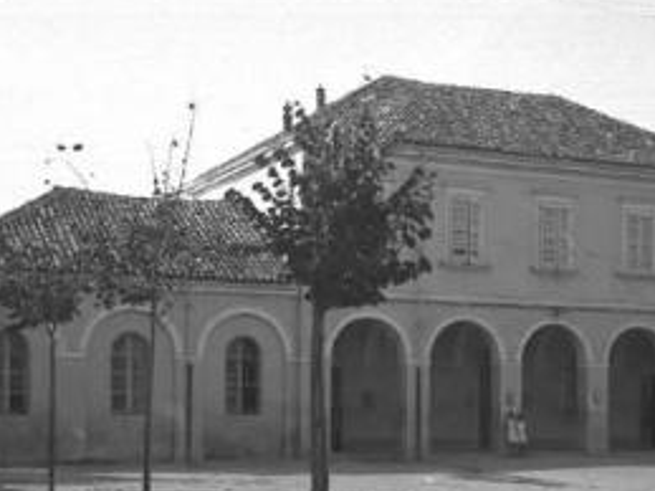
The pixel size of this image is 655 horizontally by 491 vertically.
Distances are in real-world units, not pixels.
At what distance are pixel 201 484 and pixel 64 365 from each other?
22.5 feet

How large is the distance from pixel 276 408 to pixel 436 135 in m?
7.53

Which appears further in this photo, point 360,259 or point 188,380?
point 188,380

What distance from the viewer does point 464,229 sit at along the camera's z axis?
30959 mm

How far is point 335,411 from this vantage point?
32106 millimetres

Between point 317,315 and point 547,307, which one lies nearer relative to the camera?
point 317,315

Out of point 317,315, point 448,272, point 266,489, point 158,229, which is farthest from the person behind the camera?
point 448,272

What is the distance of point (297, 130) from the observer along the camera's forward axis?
33.0 feet

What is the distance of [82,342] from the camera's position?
27706mm

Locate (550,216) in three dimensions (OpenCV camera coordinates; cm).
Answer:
(563, -74, 3208)

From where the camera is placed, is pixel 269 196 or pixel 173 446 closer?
pixel 269 196

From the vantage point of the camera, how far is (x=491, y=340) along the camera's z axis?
3162cm

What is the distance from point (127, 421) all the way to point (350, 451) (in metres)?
6.52

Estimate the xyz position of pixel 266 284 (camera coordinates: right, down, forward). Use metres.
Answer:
(-1.38, 0.89, 29.42)

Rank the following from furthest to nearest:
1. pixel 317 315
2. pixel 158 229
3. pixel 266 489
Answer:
1. pixel 266 489
2. pixel 158 229
3. pixel 317 315

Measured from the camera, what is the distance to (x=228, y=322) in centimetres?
2927

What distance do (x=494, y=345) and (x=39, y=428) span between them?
36.3ft

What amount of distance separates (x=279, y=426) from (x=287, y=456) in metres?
0.72

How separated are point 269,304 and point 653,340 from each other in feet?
35.9

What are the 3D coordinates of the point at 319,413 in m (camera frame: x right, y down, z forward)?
(-0.05, 1.22, 9.34)

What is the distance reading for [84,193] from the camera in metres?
31.1

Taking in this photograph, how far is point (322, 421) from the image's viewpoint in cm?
934

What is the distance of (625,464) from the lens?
28.3 metres
